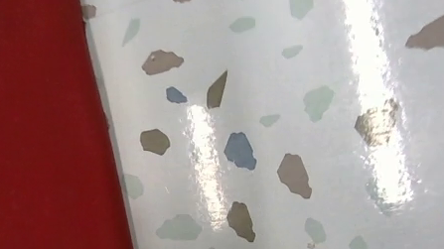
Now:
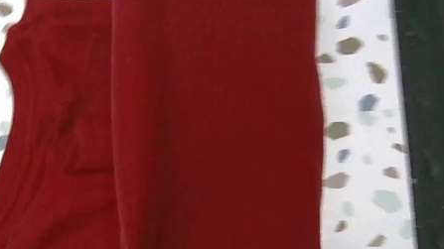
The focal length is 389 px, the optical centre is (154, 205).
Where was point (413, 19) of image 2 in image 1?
out of view
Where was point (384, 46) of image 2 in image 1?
out of view
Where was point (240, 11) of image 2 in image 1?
out of view
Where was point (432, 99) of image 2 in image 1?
out of view
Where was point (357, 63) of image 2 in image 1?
out of view
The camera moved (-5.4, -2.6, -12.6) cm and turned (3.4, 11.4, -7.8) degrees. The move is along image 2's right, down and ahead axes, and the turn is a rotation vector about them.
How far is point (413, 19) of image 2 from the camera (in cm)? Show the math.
Same point in image 1: out of view, so can't triangulate
Estimated depth ≈ 30.3 cm
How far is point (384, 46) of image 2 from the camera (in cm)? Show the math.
Same point in image 1: out of view, so can't triangulate
Estimated depth ≈ 30.6 cm
